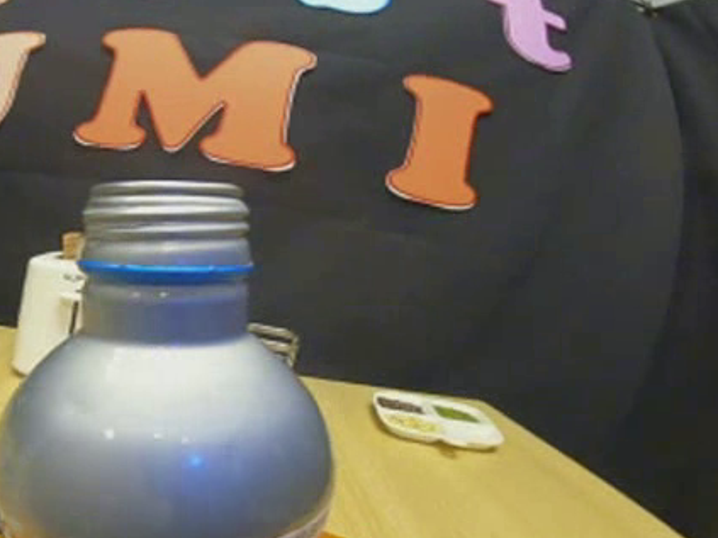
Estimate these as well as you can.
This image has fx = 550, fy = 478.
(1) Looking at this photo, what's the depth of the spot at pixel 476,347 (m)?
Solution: 0.942 m or so.
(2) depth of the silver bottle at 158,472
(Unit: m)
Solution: About 0.077 m from the camera.
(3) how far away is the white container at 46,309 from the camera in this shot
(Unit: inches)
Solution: Approximately 22.3 in.
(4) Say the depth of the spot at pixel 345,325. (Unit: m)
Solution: The depth is 0.897 m.
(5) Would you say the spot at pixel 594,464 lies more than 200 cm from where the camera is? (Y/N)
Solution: N
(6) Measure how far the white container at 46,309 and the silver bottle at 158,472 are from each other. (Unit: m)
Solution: Somewhere around 0.593 m.
